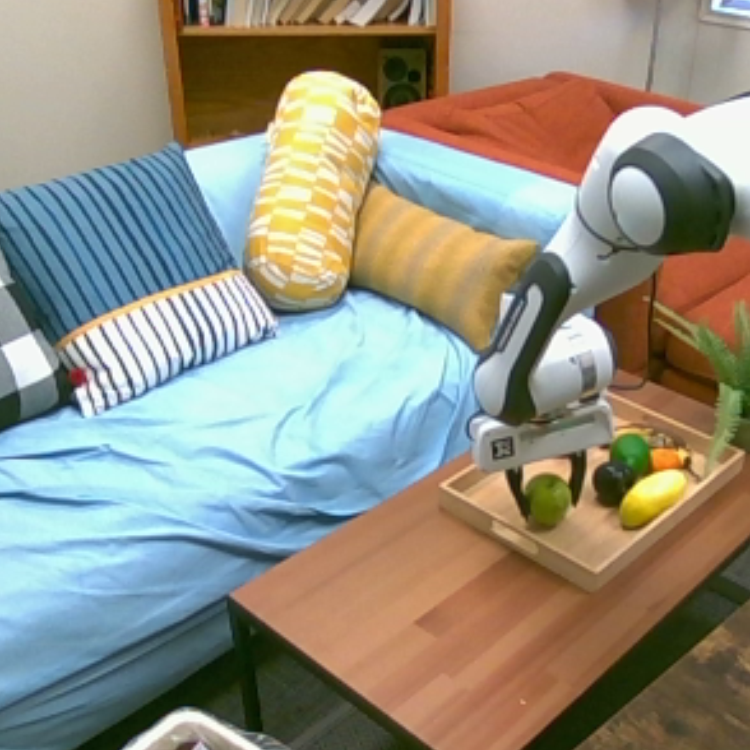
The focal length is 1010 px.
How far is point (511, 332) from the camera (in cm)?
114.2
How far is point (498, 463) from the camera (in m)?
1.382
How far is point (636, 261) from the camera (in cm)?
102.6
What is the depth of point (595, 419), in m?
1.385
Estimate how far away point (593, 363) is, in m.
1.210
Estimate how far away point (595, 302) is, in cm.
106.9
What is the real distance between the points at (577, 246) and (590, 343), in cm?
18.9
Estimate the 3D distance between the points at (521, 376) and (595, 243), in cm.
18.6
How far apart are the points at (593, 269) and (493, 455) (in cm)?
39.0
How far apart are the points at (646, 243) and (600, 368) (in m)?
0.232
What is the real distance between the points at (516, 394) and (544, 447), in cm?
23.0
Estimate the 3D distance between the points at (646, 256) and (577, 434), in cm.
40.2
